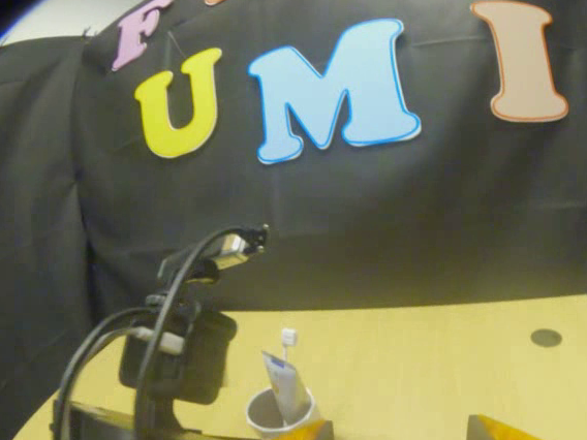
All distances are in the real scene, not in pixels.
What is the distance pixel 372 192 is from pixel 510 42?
0.431 metres

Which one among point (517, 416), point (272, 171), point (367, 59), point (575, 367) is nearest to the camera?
point (517, 416)

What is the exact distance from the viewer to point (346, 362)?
0.482 meters

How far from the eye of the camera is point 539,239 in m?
0.487

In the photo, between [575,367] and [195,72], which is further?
[195,72]

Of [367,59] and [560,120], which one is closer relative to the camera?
[560,120]

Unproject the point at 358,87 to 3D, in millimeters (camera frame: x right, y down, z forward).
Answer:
(101, -291, 582)

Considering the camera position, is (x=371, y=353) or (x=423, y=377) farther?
(x=371, y=353)

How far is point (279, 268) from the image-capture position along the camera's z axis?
74.3cm

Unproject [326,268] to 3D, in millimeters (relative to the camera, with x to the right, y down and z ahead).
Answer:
(68, 115, 693)

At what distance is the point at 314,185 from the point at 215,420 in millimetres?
511

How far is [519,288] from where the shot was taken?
20.62 inches

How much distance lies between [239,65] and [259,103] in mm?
143

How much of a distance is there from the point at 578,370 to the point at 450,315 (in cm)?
28.0

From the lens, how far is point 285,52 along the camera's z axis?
648mm

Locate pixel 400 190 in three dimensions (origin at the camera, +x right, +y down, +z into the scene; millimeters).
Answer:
(192, -65, 585)

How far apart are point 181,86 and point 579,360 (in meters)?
1.075

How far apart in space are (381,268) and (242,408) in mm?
402

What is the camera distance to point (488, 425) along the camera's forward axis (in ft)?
0.318

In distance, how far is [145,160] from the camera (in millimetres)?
862

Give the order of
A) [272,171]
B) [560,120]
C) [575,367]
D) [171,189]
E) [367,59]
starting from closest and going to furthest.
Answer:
[575,367] → [560,120] → [367,59] → [272,171] → [171,189]

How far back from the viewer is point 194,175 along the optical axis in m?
0.800

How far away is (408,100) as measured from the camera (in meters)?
0.542
